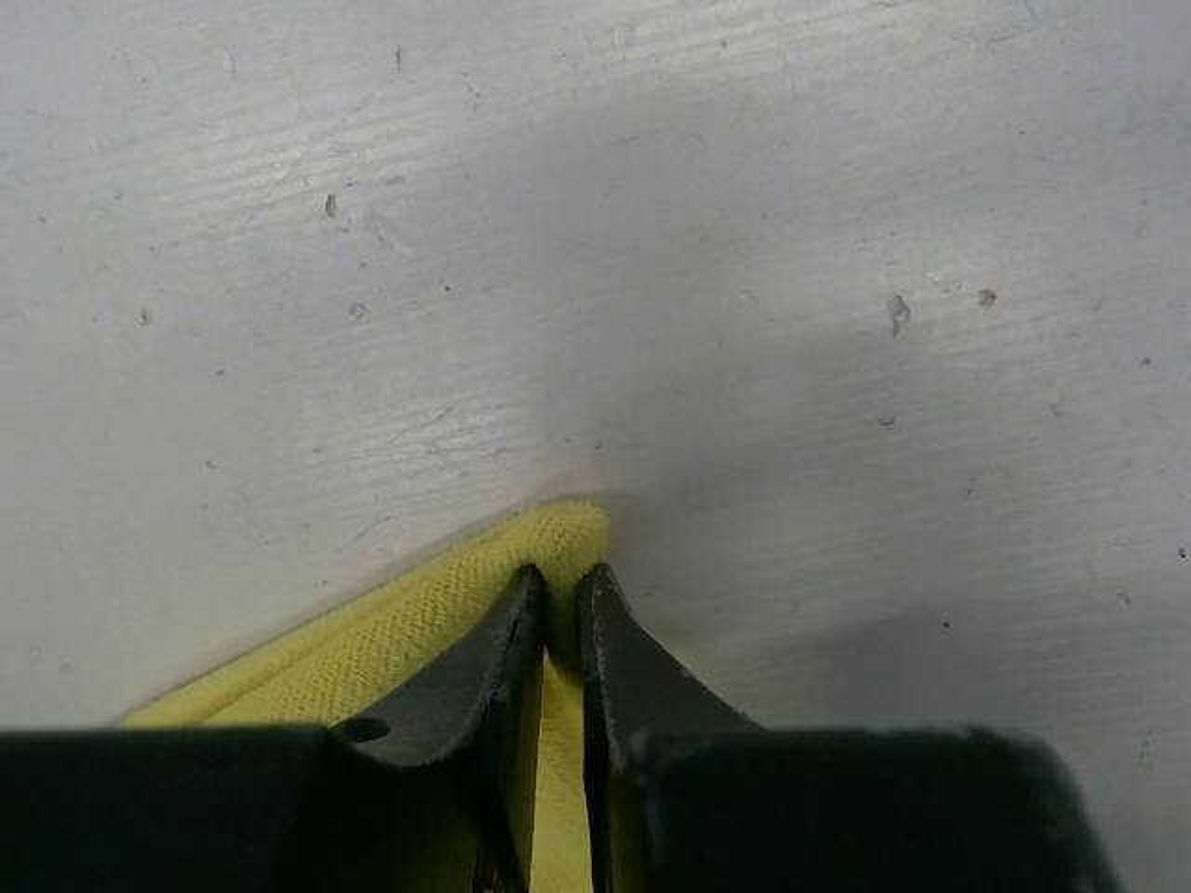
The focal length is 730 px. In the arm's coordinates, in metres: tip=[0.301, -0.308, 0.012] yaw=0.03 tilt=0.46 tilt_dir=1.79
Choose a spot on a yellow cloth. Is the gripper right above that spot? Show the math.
Yellow cloth: pixel (328, 668)
Spot straight below the gripper: (567, 572)
Offset right in the image ~ -0.052 m
Offset up in the image ~ -0.024 m
Image right, in the arm's axes = (cos(yaw), sin(yaw)) = (cos(0.03), sin(0.03)) = (1.000, 0.030)
Image up, in the arm's axes = (-sin(yaw), cos(yaw)) = (-0.030, 1.000)
Move = offset right * image right + offset up * image up = -0.052 * (1.000, 0.030) + (-0.024) * (-0.030, 1.000) = (-0.051, -0.026) m
Target = tip + move = (0.301, -0.308) + (-0.051, -0.026) = (0.250, -0.334) m
Distance to move = sqrt((-0.051)**2 + (-0.026)**2) = 0.057 m
Lined up (within 0.02 m)? 0.057 >= 0.02, so no
